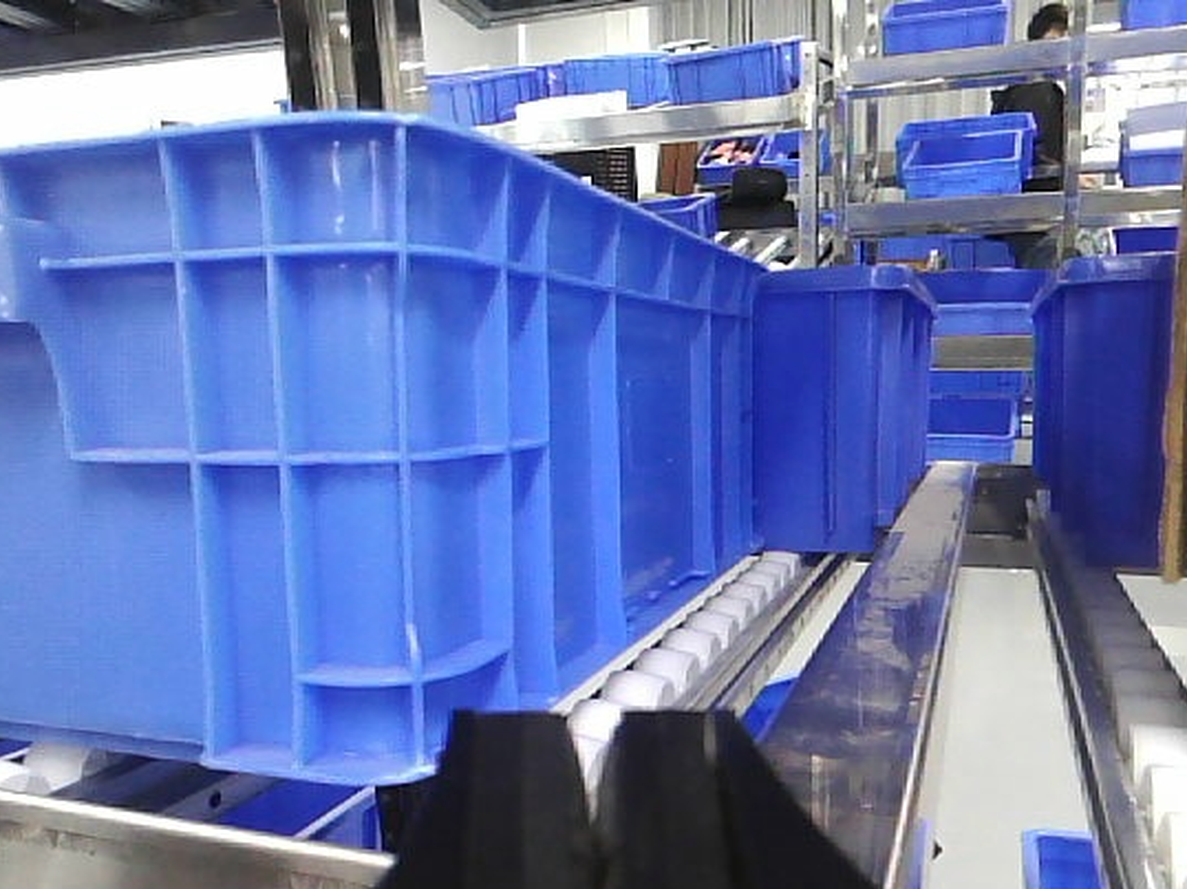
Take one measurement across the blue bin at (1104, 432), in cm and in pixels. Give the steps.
True size ≈ 17.0 cm
Edge pixels: (1104, 259), (1104, 565)
Apparent size = 565 - 259 = 306 px
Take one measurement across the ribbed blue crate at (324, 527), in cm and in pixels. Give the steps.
True size ≈ 16.3 cm
Edge pixels: (324, 115), (324, 779)
Apparent size = 779 - 115 = 664 px
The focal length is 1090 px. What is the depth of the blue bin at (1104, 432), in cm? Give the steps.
Distance from the camera = focal length * true size / apparent size = 1090 * 17.0 / 306 = 60.6 cm
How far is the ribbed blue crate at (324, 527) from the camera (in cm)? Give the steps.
Distance from the camera = focal length * true size / apparent size = 1090 * 16.3 / 664 = 26.8 cm
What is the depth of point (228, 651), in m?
0.29
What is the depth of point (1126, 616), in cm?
50.8
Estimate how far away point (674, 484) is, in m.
0.49
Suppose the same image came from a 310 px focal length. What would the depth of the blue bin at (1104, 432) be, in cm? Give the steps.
Distance from the camera = focal length * true size / apparent size = 310 * 17.0 / 306 = 17.2 cm
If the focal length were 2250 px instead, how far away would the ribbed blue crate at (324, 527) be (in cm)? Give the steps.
Distance from the camera = focal length * true size / apparent size = 2250 * 16.3 / 664 = 55.2 cm
